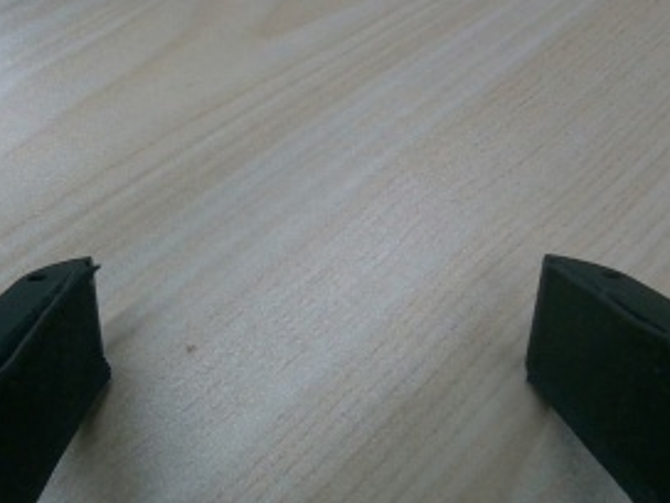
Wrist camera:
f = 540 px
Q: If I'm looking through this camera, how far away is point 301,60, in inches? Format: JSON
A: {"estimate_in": 5.7}
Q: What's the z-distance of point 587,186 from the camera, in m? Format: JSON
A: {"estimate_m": 0.134}
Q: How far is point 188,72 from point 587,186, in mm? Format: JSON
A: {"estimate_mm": 103}
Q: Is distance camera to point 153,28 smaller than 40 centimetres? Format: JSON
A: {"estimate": true}
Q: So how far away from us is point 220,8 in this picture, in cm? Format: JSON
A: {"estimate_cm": 15.1}
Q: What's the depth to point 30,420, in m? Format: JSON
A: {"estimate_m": 0.063}
